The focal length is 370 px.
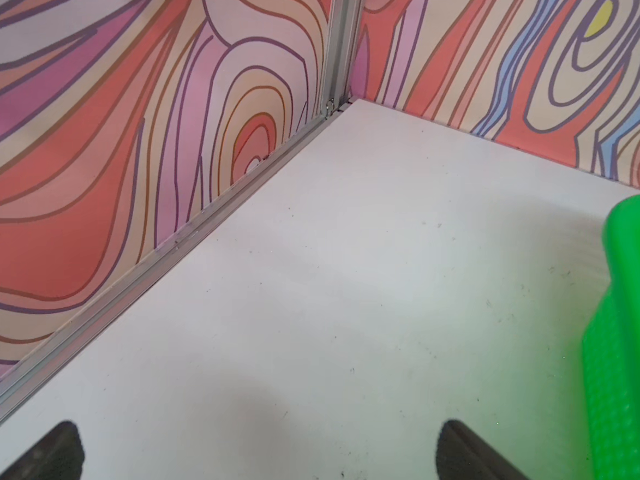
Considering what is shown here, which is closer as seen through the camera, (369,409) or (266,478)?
(266,478)

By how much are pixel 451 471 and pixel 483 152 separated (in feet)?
1.453

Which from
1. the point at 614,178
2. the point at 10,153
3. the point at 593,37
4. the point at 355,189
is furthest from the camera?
the point at 614,178

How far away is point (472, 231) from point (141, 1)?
339 mm

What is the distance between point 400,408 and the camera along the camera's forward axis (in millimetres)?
252

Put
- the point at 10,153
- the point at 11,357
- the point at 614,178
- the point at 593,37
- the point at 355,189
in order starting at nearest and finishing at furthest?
1. the point at 10,153
2. the point at 11,357
3. the point at 355,189
4. the point at 593,37
5. the point at 614,178

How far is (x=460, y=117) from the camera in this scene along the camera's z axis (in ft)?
1.764

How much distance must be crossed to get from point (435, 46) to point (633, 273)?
0.376 metres

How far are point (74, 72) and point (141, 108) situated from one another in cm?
6.1

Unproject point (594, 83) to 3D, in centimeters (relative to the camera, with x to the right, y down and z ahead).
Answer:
(29.6, -16.3, 46.1)

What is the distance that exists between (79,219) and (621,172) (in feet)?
1.925

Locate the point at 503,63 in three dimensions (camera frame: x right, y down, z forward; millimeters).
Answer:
(215, -200, 486)

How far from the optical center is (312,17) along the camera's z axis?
1.489 feet

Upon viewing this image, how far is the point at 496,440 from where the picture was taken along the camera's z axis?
0.816ft

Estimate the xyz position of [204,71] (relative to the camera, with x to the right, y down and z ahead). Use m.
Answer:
(-0.109, -0.146, 0.324)

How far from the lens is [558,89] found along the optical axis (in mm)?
477

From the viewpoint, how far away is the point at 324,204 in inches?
15.03

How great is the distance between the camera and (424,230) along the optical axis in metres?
0.374

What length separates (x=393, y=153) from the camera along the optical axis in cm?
45.7

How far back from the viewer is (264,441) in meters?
0.224

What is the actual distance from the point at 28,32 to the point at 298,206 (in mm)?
251

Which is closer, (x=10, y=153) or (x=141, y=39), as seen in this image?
(x=10, y=153)

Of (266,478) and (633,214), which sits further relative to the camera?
(633,214)
